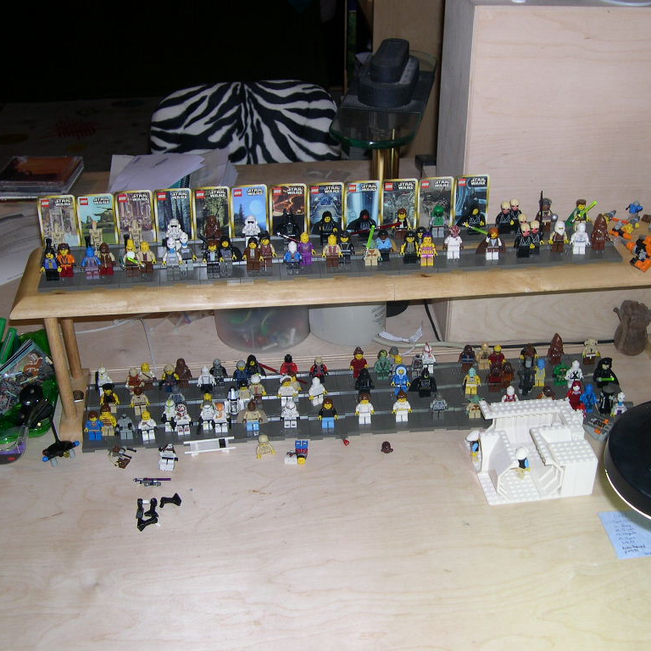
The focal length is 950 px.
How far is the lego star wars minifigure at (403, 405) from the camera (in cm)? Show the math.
Opposite edges: (402, 390), (402, 423)
Real size ≈ 4.5 cm
Size in the image = 423 - 390 = 33 px
Depth = focal length × real size / size in the image = 950 × 4.5 / 33 = 129.5 cm
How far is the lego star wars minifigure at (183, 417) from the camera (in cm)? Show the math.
Opposite edges: (182, 403), (182, 435)
Real size ≈ 4.1 cm
Size in the image = 435 - 403 = 32 px
Depth = focal length × real size / size in the image = 950 × 4.1 / 32 = 121.7 cm
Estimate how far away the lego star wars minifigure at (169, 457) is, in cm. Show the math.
Opposite edges: (168, 443), (168, 471)
Real size ≈ 3.5 cm
Size in the image = 471 - 443 = 28 px
Depth = focal length × real size / size in the image = 950 × 3.5 / 28 = 118.8 cm
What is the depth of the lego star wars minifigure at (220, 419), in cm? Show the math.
Opposite edges: (221, 401), (220, 433)
Real size ≈ 4.2 cm
Size in the image = √((221 - 220)² + (433 - 401)²) = 32 px
Depth = focal length × real size / size in the image = 950 × 4.2 / 32 = 124.7 cm
